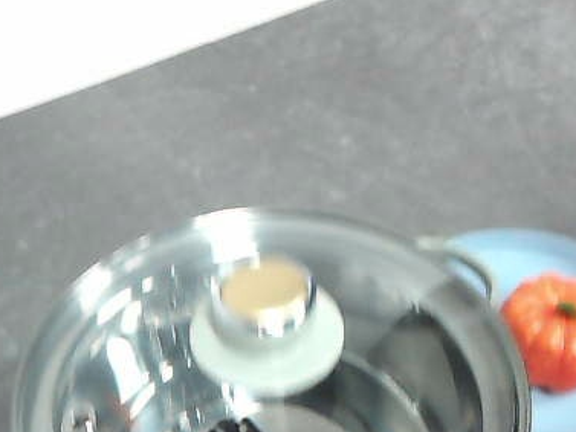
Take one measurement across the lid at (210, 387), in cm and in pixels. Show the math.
True span ≈ 24.3 cm
Edges: (17, 384), (526, 394)
Span in the image = √((526 - 17)² + (394 - 384)²) = 509 px
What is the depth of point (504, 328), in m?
0.351
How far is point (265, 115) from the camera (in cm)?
75.9
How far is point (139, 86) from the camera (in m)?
0.823
